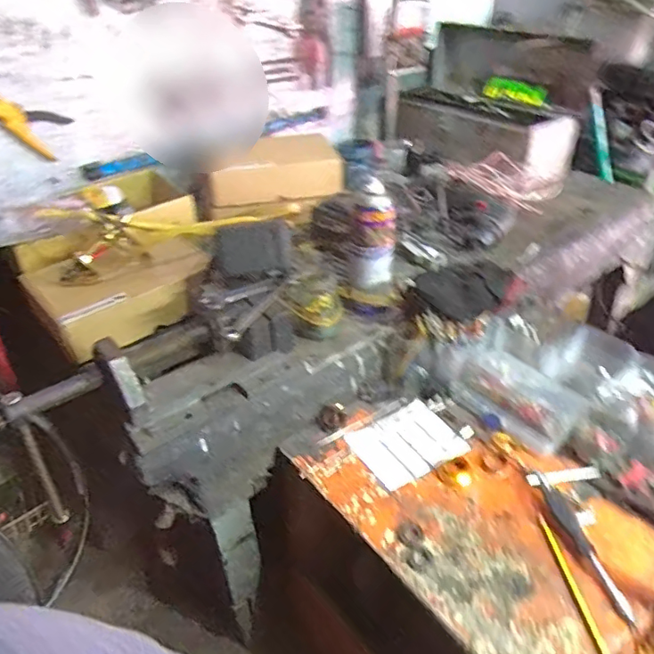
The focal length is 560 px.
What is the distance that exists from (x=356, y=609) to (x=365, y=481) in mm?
335

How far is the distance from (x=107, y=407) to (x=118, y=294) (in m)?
0.25

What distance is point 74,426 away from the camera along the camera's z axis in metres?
1.01

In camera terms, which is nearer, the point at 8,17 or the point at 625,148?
the point at 8,17

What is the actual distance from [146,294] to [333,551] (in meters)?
0.53

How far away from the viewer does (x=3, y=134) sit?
994 millimetres

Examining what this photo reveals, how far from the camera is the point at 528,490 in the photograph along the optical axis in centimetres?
73.1

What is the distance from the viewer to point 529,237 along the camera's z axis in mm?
1107

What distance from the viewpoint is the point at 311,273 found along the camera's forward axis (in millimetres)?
868

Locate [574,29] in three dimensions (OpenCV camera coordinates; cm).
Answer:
(61.3, -73.7, 136.8)

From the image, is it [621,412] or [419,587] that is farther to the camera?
[621,412]

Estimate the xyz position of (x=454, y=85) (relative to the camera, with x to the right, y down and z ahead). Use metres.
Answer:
(0.385, -0.726, 1.663)

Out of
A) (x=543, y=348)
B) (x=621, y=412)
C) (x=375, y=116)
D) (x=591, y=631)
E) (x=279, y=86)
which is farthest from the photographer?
(x=375, y=116)

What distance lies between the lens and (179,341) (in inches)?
30.80

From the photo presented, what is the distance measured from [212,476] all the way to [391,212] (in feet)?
1.52

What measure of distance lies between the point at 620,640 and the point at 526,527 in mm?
145

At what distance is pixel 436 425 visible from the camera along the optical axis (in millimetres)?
824

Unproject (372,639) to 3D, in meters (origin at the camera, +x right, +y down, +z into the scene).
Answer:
(0.075, 0.509, 0.930)

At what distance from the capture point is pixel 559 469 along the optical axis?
75.9cm

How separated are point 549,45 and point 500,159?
49.5 centimetres

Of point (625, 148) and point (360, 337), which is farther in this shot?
point (625, 148)

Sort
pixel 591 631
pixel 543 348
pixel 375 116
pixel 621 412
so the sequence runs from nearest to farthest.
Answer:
pixel 591 631
pixel 621 412
pixel 543 348
pixel 375 116

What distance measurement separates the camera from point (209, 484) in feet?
2.54
